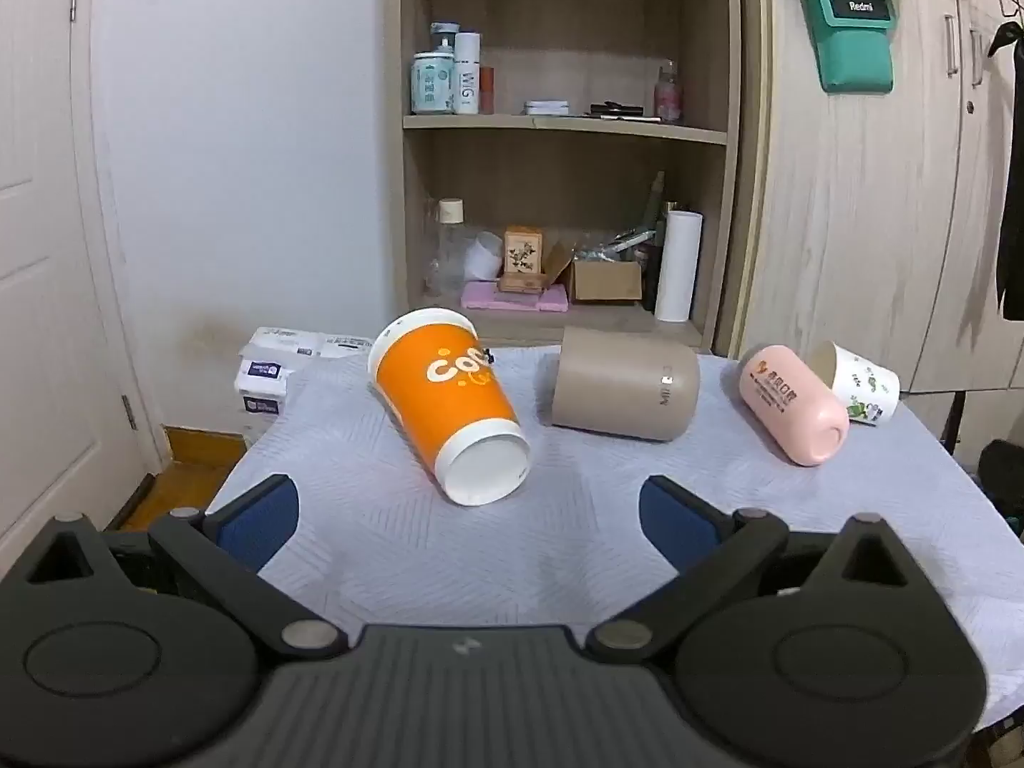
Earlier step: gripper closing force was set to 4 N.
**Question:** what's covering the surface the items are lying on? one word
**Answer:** cloth

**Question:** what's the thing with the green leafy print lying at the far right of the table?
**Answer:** a white paper cup

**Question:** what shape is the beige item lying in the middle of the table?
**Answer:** It's a cylinder lying on its side.

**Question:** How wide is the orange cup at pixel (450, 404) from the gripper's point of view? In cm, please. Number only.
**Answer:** 7.1

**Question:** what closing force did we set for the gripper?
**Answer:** 4 N

